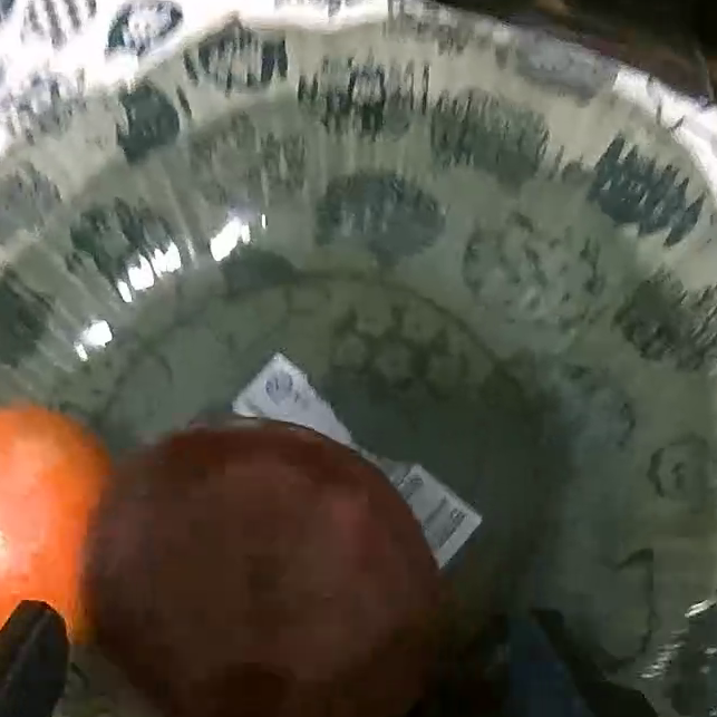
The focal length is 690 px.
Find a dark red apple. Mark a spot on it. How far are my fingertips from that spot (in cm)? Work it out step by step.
Where the fingertips would meet: at (291, 628), depth ≈ 12.9 cm
Dark red apple: at (260, 588), depth ≈ 11.9 cm
Ahead = object depth − fingertip depth = 11.9 − 12.9 = -1.0 cm
Right of the fingertips ≈ -0.5 cm
Down from the fingertips ≈ -1.0 cm
Total distance = √(ahead² + right² + down²) = √((-1.0)² + (-0.5)² + (-1.0)²) = 1.5 cm
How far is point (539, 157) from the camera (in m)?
0.197
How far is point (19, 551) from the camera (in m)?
0.141
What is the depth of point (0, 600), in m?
0.141
